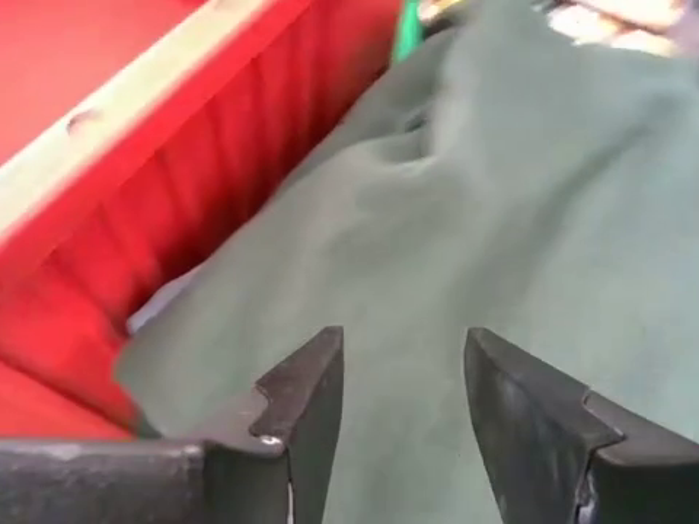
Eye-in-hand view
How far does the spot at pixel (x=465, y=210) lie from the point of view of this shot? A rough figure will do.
0.18 m.
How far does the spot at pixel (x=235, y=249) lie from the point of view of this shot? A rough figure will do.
0.17 m.
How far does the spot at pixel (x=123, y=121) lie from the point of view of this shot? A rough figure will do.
0.13 m.
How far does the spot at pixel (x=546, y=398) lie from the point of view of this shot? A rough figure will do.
0.07 m.
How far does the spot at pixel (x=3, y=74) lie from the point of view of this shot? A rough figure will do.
0.42 m.
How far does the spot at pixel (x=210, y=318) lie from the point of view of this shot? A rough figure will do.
0.16 m.
